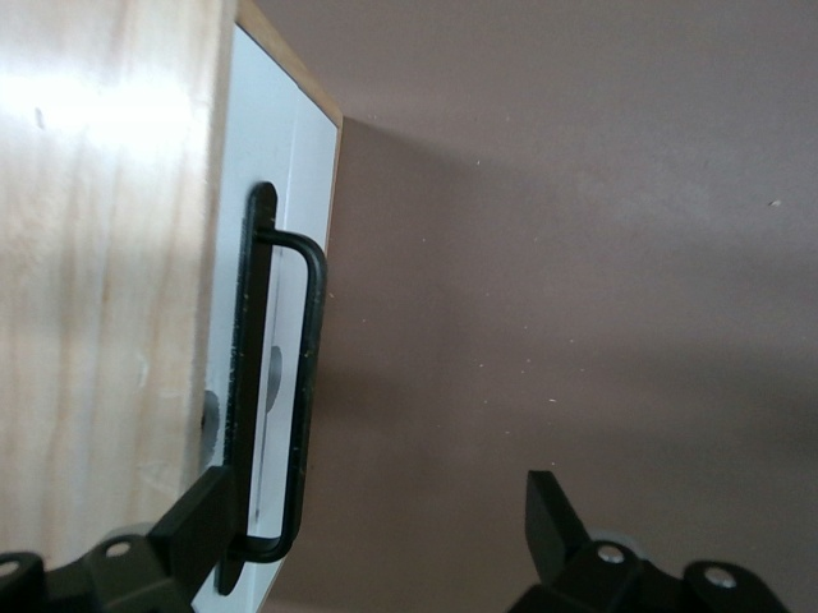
Which way is the handle at <248, 548> from the fingertips, left or right, and how far? Answer in a sentence.
The left/right displacement of the handle at <248, 548> relative to the tool tip is 0.065 m to the left.
What's the image-vertical offset of the handle at <248, 548> from the gripper's line in the wrist camera? Answer in a sentence.
In the gripper's frame, the handle at <248, 548> sits relative to its pointing line, up or down, at 0.051 m down.
What's the approach-axis offset to the handle at <248, 548> from the fingertips? Answer in a sentence.
Along the gripper's pointing direction, the handle at <248, 548> lies ahead of the fingertips by 0.057 m.
